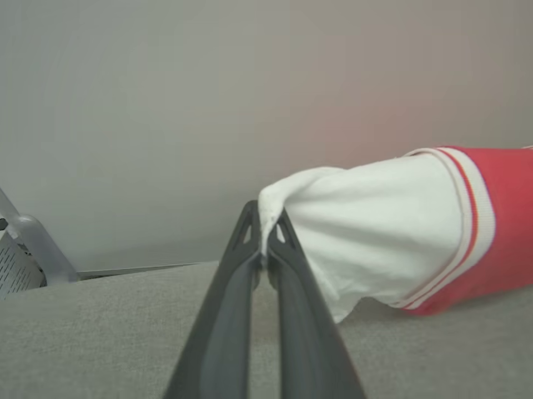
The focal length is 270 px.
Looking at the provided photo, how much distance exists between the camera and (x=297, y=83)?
32.2 centimetres

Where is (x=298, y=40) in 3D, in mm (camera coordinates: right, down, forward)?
(35, -174, 290)

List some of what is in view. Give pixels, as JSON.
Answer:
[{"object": "garment", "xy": [455, 222]}]

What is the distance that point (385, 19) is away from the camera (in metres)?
0.288

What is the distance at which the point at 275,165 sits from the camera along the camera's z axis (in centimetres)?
39.6

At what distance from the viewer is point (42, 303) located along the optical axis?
20.6 cm

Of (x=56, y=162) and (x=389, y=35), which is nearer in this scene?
(x=389, y=35)

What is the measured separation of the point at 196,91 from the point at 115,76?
0.089 m

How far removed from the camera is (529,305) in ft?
0.699

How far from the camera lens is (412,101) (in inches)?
14.18

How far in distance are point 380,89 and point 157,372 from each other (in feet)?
1.211

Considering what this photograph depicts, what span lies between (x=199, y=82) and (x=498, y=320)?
34.8 cm

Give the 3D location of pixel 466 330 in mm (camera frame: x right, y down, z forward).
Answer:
(140, 92, 194)

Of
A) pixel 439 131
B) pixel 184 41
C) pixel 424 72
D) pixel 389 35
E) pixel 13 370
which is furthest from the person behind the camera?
pixel 439 131

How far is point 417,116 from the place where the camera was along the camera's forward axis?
1.234 ft

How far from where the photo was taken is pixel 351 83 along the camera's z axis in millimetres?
332

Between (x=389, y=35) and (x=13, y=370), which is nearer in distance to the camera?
(x=13, y=370)

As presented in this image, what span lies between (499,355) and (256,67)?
32.6 centimetres
